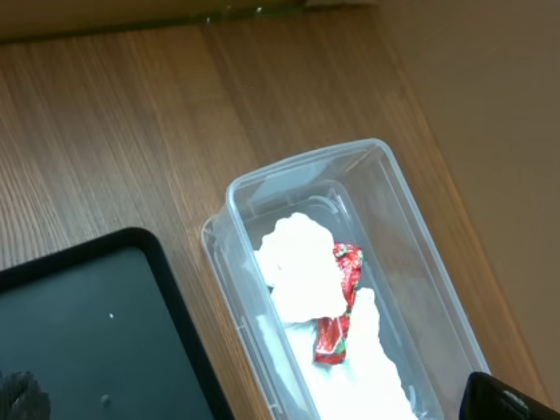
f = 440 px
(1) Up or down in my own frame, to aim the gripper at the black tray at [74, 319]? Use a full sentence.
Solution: In the gripper frame, the vertical direction toward the black tray at [74, 319] is down.
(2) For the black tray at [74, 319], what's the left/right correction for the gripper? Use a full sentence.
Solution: Measured left/right from the fingertips, the black tray sits 165mm to the left.
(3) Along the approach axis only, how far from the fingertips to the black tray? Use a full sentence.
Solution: Measured along the approach axis, the fingertips are short of the black tray by 252mm.
